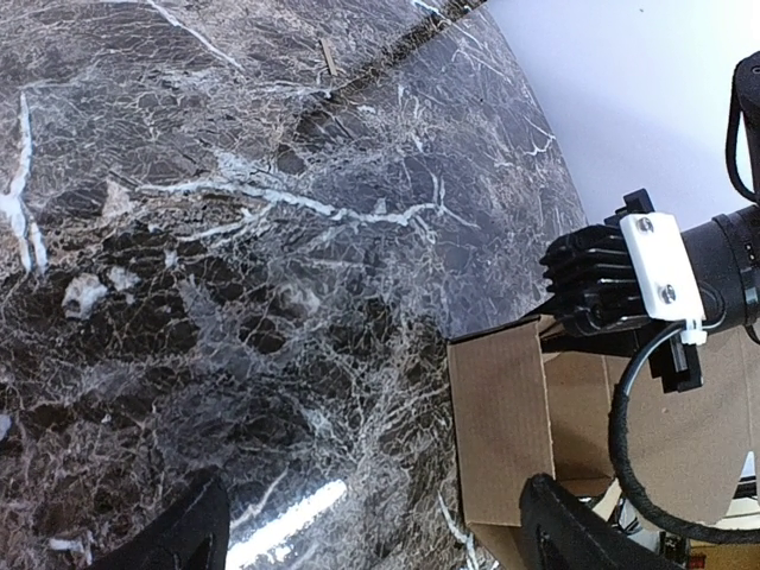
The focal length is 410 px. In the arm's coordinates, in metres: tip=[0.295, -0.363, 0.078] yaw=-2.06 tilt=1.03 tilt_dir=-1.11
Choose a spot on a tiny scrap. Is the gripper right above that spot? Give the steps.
Tiny scrap: pixel (325, 46)
Where the gripper would land: (258, 477)
Offset right in the picture: about 0.017 m
Offset up in the picture: about 0.239 m
Picture right, in the arm's axes = (cos(yaw), sin(yaw)) = (cos(-2.06), sin(-2.06)) = (-0.470, -0.883)
Picture up, in the arm's axes = (-sin(yaw), cos(yaw)) = (0.883, -0.470)
Move = offset right * picture right + offset up * picture up = 0.017 * (-0.470, -0.883) + 0.239 * (0.883, -0.470) = (0.203, -0.127) m
New position = tip + move = (0.295, -0.363) + (0.203, -0.127) = (0.498, -0.490) m
Distance to move = sqrt(0.203^2 + (-0.127)^2) = 0.239 m
Lined up (within 0.02 m)? 0.239 >= 0.02, so no
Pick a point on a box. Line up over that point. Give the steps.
Box: pixel (531, 410)
Where the gripper would land: (258, 477)
Offset right in the picture: about 0.121 m
Offset up in the picture: about 0.025 m
Picture right, in the arm's axes = (cos(yaw), sin(yaw)) = (cos(-2.06), sin(-2.06)) = (-0.470, -0.883)
Picture up, in the arm's axes = (-sin(yaw), cos(yaw)) = (0.883, -0.470)
Move = offset right * picture right + offset up * picture up = 0.121 * (-0.470, -0.883) + 0.025 * (0.883, -0.470) = (-0.035, -0.119) m
New position = tip + move = (0.295, -0.363) + (-0.035, -0.119) = (0.260, -0.482) m
Distance to move = sqrt((-0.035)^2 + (-0.119)^2) = 0.124 m
Already lined up (within 0.02 m)? 0.124 >= 0.02, so no
